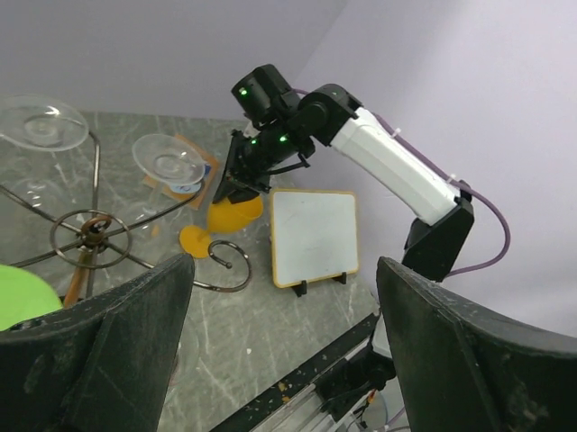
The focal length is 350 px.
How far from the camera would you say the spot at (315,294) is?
831 mm.
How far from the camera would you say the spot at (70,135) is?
302 mm.
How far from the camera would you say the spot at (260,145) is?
527 mm.
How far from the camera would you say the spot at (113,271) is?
594 mm.
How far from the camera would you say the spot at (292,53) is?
977 mm.
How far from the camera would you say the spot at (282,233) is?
757 mm.
